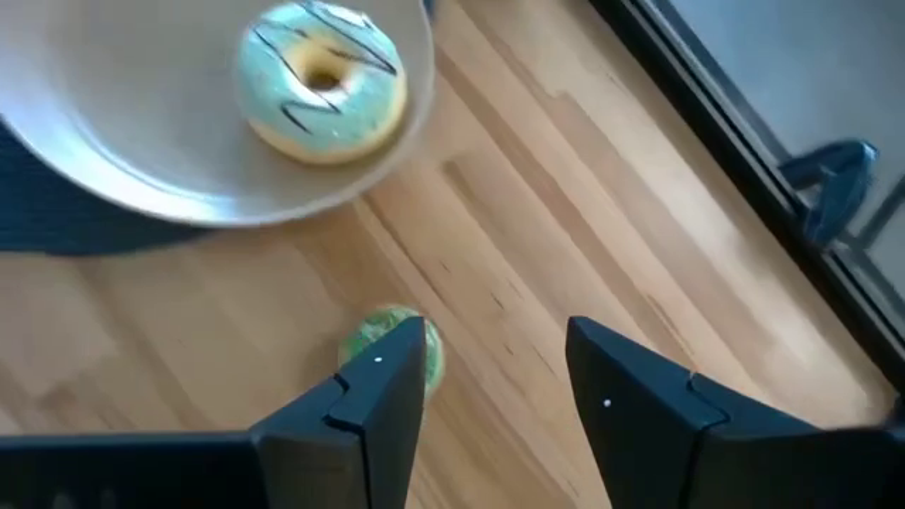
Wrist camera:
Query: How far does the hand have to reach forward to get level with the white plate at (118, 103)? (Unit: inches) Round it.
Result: 5in.
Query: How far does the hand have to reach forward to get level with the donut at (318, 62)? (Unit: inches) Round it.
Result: 6in.
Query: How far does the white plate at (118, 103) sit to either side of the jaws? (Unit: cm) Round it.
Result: 18cm left.
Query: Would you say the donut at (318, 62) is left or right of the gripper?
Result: Left.
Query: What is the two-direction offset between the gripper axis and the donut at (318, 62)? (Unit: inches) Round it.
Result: 3in left, 3in up.
